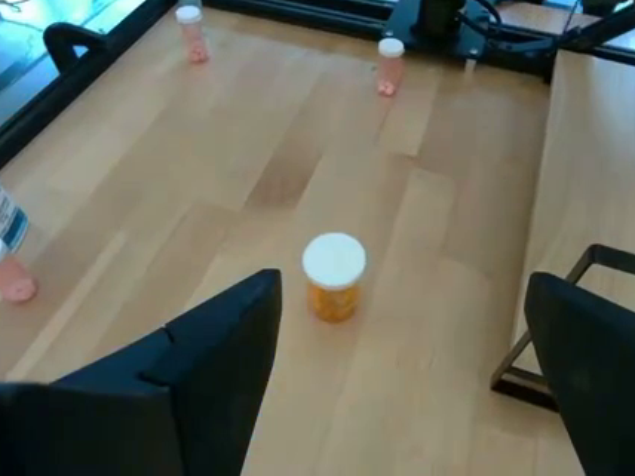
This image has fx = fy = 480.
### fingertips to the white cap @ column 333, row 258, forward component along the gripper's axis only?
The white cap @ column 333, row 258 is 21.5cm ahead.

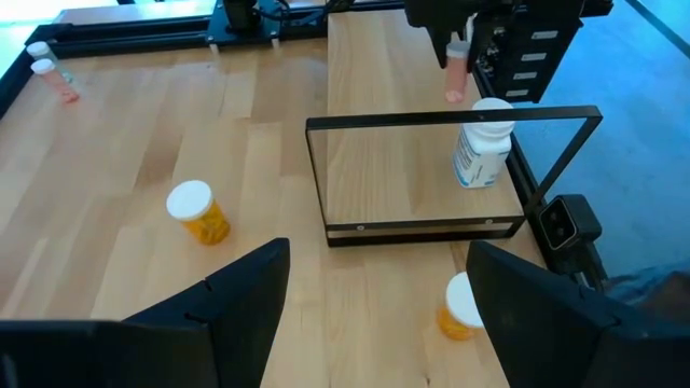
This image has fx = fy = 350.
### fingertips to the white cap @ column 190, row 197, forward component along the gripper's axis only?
The white cap @ column 190, row 197 is 23.0cm ahead.

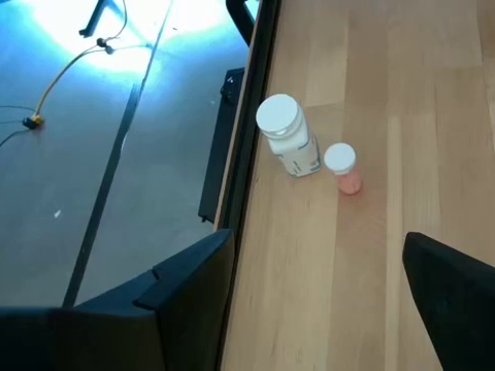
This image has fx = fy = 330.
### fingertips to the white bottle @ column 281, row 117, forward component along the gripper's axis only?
The white bottle @ column 281, row 117 is 19.7cm ahead.

